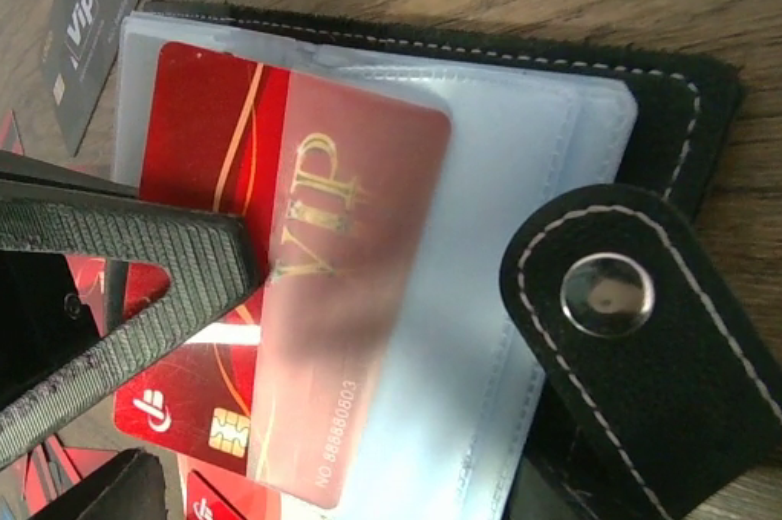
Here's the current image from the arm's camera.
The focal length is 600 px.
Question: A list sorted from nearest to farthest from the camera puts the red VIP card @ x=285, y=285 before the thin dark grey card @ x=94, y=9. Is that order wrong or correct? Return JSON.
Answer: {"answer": "correct"}

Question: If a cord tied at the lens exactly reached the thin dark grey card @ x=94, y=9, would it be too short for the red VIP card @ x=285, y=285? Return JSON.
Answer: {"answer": "no"}

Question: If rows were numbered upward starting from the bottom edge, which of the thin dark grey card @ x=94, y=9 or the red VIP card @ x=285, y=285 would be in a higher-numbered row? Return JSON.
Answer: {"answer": "the thin dark grey card"}

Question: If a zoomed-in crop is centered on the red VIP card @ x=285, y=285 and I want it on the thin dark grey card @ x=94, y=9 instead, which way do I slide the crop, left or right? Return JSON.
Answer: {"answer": "left"}

